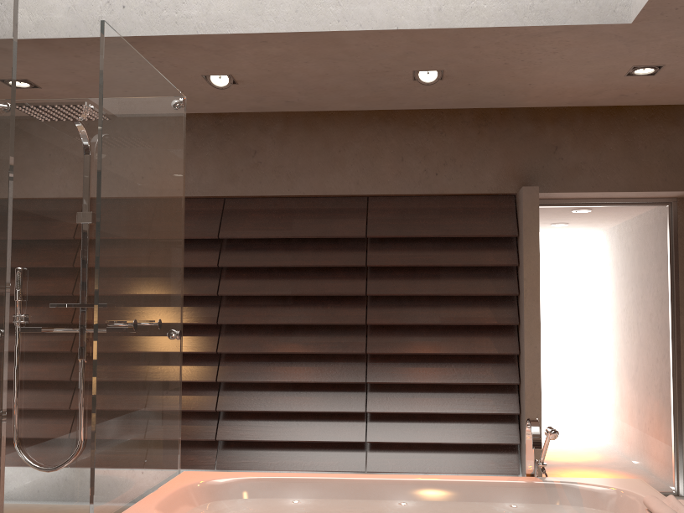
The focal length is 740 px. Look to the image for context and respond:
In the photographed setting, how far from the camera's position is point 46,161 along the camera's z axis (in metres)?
3.50

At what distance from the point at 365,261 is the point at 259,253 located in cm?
71

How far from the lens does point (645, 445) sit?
491cm

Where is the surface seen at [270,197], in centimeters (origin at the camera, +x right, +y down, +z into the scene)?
(-49, -40, 509)

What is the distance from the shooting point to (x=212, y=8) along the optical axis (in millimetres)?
3503

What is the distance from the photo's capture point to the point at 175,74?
408cm

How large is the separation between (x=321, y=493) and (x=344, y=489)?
3.9 inches

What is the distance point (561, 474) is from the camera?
4953 millimetres

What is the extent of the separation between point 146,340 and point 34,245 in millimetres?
926

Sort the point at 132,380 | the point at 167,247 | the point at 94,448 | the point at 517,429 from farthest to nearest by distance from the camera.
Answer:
the point at 517,429, the point at 167,247, the point at 132,380, the point at 94,448

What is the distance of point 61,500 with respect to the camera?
3.36m

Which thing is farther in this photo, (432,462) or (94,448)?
(432,462)

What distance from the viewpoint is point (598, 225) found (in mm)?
5058

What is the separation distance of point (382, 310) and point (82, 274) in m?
2.06

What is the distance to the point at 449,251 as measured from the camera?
15.9ft

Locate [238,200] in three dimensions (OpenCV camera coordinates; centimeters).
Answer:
(-71, -38, 511)

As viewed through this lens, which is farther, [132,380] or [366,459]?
[366,459]

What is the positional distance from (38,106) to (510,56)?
2219mm

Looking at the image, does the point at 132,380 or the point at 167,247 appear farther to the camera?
the point at 167,247

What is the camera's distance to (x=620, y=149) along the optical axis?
15.8 feet

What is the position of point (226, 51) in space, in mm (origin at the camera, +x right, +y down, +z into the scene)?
(-569, -1013, 3719)

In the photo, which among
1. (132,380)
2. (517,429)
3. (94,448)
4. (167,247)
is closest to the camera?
(94,448)

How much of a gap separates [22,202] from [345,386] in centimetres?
232
